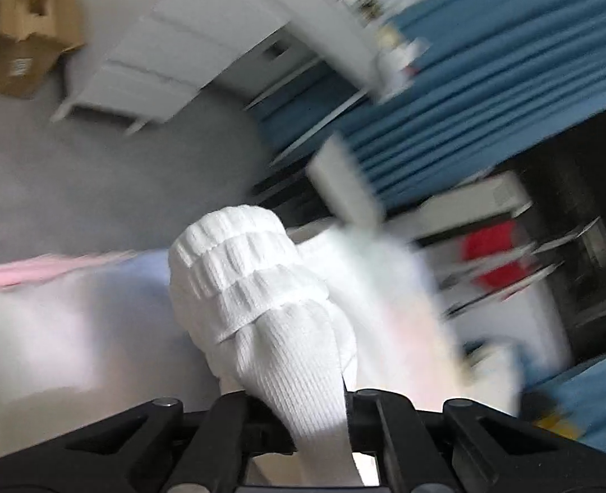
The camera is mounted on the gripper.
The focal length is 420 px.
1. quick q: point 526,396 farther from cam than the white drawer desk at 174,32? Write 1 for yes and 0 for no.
1
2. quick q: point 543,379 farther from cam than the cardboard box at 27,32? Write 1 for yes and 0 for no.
1
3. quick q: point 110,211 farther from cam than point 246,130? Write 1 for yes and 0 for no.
0
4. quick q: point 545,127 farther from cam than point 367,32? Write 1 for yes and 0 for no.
1
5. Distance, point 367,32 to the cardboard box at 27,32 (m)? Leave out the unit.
1.11
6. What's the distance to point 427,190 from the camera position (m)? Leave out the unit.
1.92
